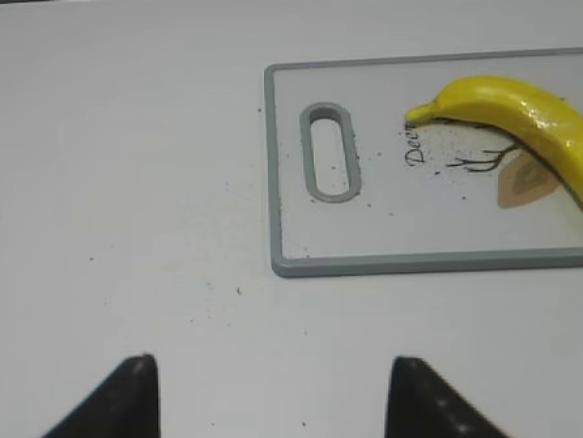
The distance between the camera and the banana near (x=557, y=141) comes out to 452mm.
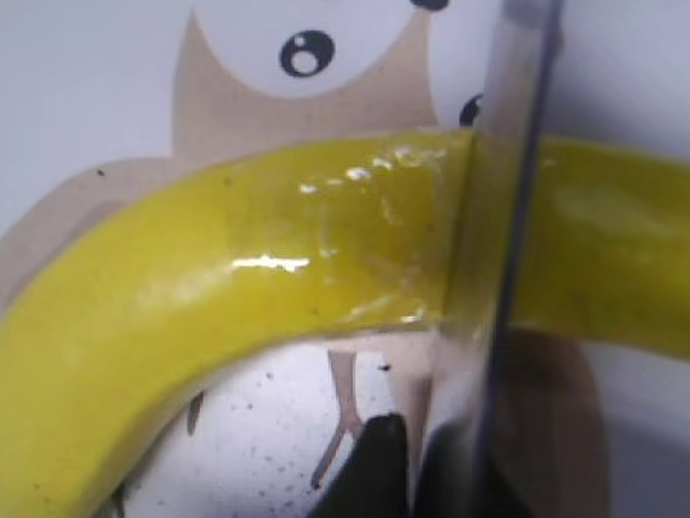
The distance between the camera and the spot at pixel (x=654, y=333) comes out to 102mm.
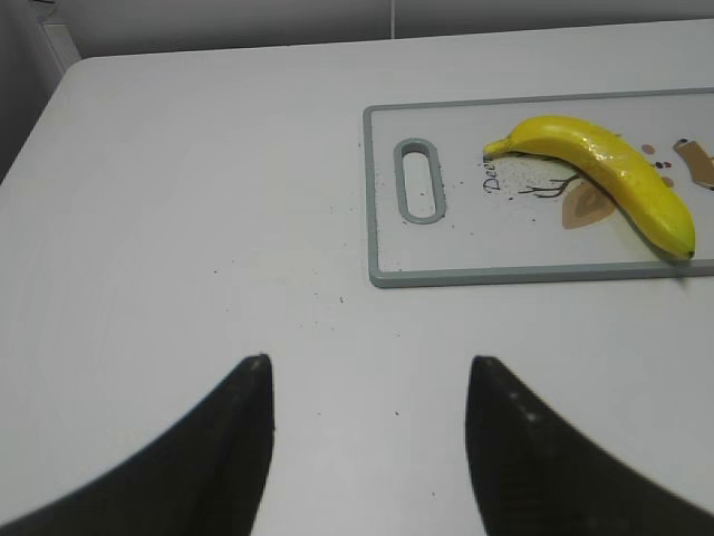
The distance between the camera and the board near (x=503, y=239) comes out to 433mm.
